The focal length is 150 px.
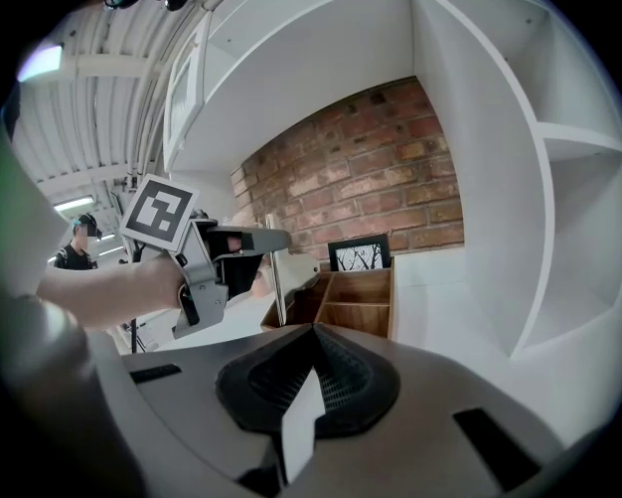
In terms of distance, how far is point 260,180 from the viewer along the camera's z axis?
0.575 m

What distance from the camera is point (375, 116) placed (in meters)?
0.319

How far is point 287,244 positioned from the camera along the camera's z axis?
0.684 feet

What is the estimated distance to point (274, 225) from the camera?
21.6 centimetres

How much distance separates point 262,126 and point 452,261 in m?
0.602

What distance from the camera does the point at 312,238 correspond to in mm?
530

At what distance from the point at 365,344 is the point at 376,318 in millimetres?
117

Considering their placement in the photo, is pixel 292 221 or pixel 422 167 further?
pixel 292 221

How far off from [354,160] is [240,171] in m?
0.515

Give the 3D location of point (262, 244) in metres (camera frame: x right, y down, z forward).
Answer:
(-0.058, -0.006, 0.177)

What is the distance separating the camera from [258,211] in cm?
62.7

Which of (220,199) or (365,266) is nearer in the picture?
(365,266)

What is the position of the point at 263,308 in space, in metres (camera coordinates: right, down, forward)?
(-0.145, 0.182, 0.430)

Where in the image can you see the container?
(357, 300)

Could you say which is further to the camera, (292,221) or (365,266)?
(292,221)

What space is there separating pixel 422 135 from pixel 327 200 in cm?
33.1

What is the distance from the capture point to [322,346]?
90 millimetres

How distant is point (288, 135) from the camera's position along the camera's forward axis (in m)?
0.458
